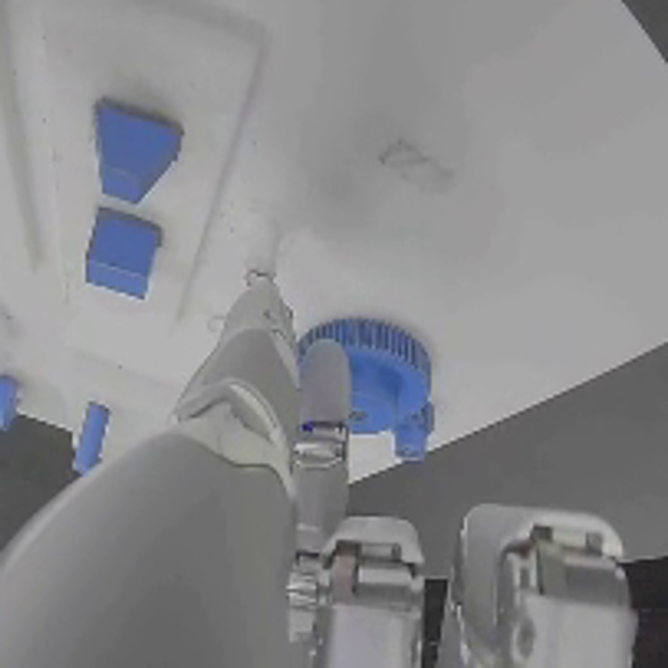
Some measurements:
(1) the depth at the spot at (x=24, y=294)?
Solution: Approximately 18.3 centimeters.
(2) Estimate how far the spot at (x=11, y=199) lies from the gear at pixel (x=363, y=380) in the physical scene.
Solution: Approximately 14.6 centimeters.
(3) The spot at (x=508, y=396) from the spot at (x=64, y=297), distance?
Solution: Approximately 21.3 centimeters.
